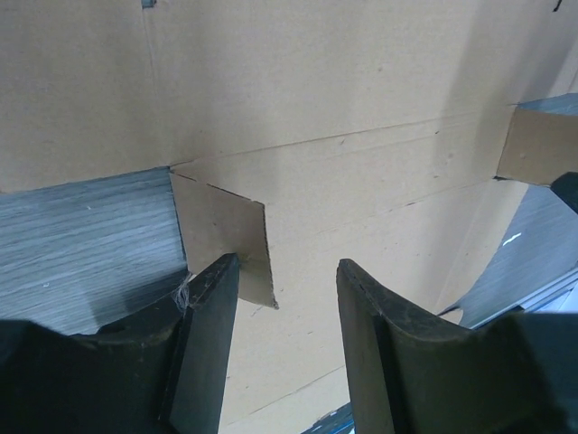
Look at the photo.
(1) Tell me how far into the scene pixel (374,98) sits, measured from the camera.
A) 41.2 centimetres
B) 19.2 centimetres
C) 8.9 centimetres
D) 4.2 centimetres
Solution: B
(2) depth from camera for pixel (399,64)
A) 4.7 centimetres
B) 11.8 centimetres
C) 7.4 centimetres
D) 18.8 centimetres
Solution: D
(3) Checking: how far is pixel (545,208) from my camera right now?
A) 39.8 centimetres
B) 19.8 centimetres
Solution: A
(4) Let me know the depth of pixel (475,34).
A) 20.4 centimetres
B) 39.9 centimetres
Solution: A
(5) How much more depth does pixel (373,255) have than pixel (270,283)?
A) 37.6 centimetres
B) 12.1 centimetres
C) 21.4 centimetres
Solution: B
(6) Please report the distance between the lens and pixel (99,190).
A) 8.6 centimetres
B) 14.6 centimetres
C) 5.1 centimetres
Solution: B
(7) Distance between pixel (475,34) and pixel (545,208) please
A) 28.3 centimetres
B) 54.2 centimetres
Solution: A
